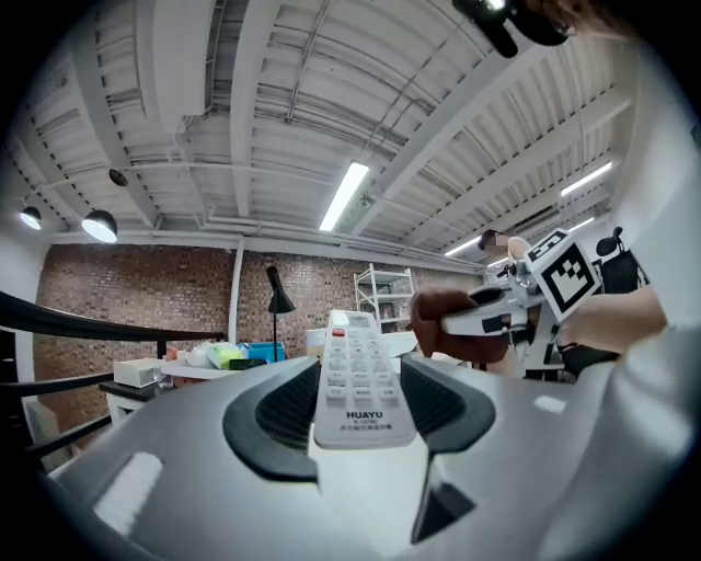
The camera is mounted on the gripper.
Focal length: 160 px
Which has the larger depth value, the spot located at (428, 310) or the surface at (367, 149)?

The surface at (367, 149) sits farther back.

Checking: how far is the surface at (337, 212) from my camera right now, in cm? Roughly is fine.

I'd estimate 205 centimeters.

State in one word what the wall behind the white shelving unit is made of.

Brick

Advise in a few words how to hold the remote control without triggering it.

Grip its sides, avoiding the buttons.

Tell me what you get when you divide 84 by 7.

Dividing 84 by 7 gives 12.

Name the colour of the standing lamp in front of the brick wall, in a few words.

Black.

